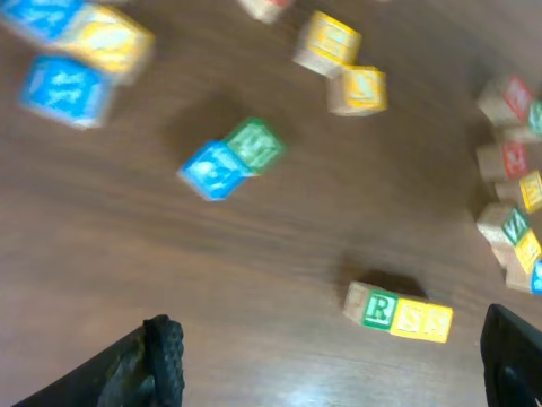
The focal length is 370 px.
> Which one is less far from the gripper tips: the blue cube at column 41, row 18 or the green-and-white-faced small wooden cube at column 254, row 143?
green-and-white-faced small wooden cube
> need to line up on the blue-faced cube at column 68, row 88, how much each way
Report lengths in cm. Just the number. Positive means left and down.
[+14.4, -3.9]
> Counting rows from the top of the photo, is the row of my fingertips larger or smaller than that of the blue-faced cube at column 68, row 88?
larger
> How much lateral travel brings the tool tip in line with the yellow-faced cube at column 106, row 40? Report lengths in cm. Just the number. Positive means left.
+12.5
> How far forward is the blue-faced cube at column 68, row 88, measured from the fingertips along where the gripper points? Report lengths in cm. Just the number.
14.7
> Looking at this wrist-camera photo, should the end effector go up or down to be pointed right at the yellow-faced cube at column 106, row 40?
up
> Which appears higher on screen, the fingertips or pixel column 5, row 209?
pixel column 5, row 209
